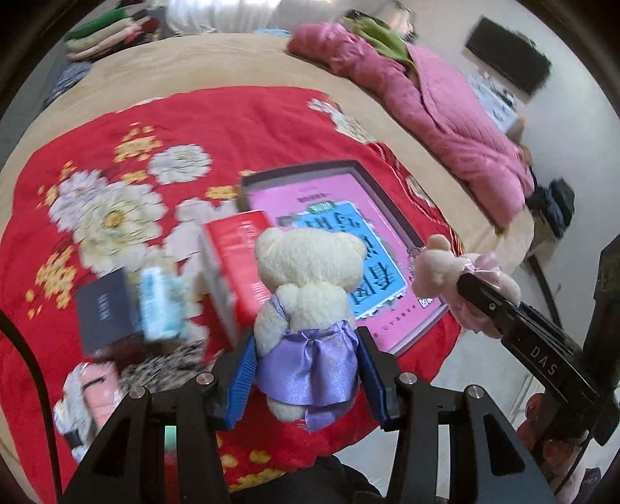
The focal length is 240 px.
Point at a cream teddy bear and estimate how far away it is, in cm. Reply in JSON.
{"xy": [306, 340], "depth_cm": 9.5}
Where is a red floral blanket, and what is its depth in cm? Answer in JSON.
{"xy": [119, 191], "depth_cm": 27.8}
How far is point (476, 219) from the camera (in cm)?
51.0
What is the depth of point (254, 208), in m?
0.321
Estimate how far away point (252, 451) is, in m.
0.188
